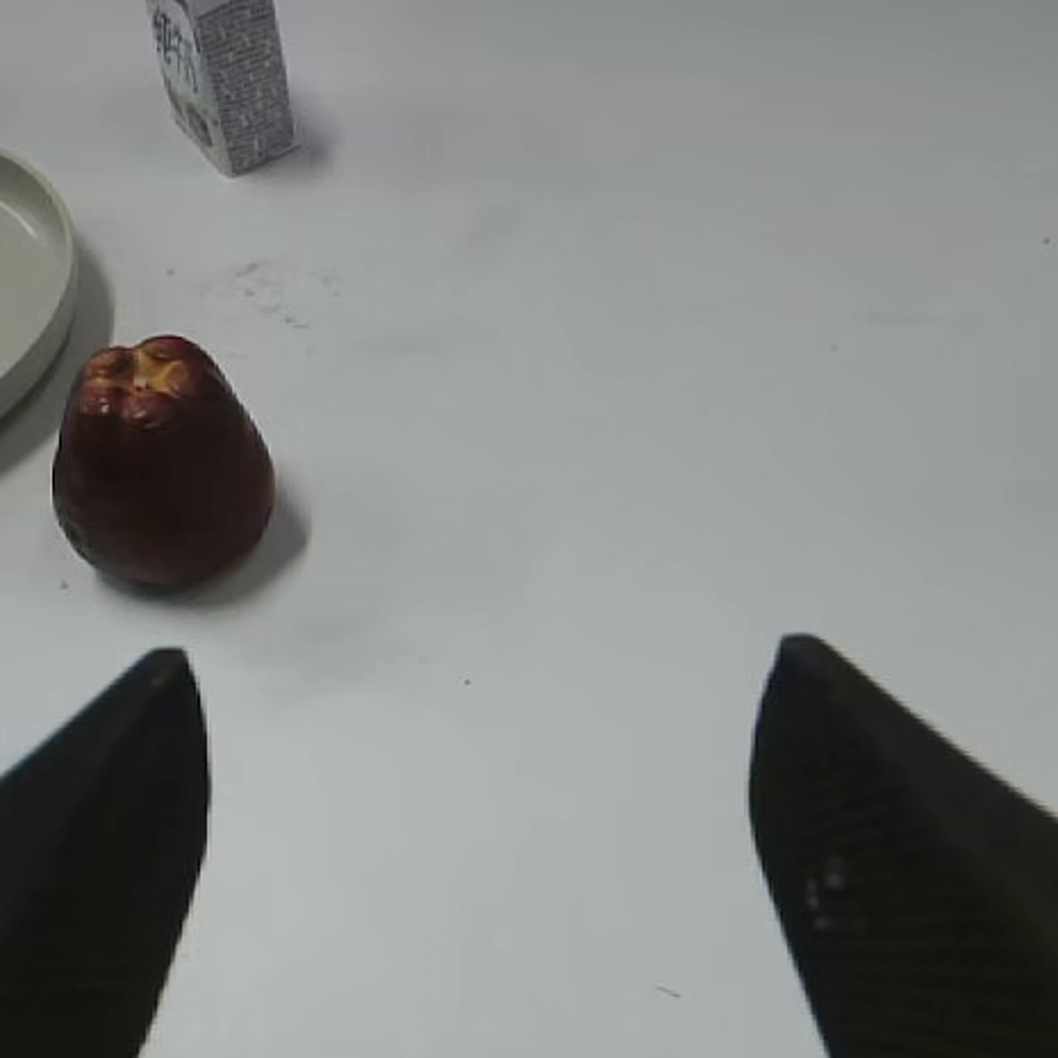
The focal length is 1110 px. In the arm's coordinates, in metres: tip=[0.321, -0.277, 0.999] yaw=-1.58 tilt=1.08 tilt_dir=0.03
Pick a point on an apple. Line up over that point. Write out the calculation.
Apple: at (162, 463)
Going straight down, the gripper lands: below the image
Offset right in the image ≈ -0.107 m
Offset up in the image ≈ 0.167 m
Image right, in the arm's axes = (cos(yaw), sin(yaw)) = (cos(-1.58), sin(-1.58)) = (-0.009, -1.000)
Image up, in the arm's axes = (-sin(yaw), cos(yaw)) = (1.000, -0.009)
Move = offset right × image right + offset up × image up = -0.107 × (-0.009, -1.000) + 0.167 × (1.000, -0.009) = (0.168, 0.105) m
New position = tip + move = (0.321, -0.277) + (0.168, 0.105) = (0.489, -0.172) m
Length of the move = √(0.168² + 0.105²) = 0.198 m
Already lined up (within 0.02 m)? 0.198 ≥ 0.02, so no
